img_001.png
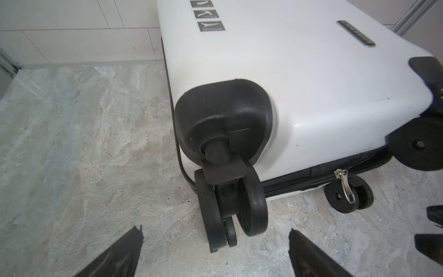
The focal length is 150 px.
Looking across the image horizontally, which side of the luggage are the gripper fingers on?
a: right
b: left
b
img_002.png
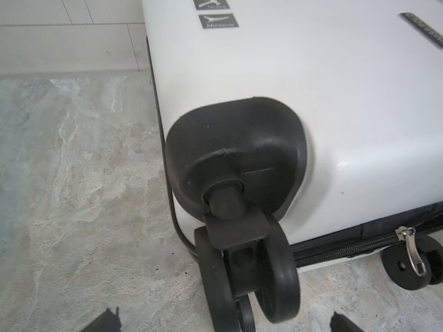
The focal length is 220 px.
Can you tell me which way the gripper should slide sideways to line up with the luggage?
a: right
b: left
a
